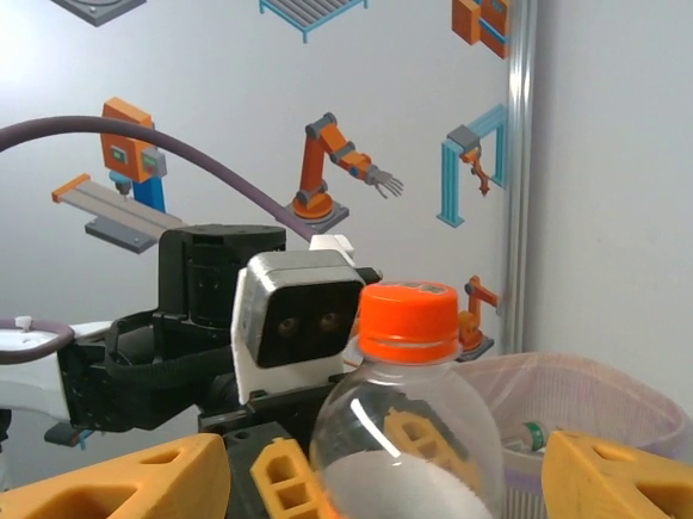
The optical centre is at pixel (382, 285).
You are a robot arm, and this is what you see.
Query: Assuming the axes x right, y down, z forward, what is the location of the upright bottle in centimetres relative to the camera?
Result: (0.6, 5.0, 12.8)
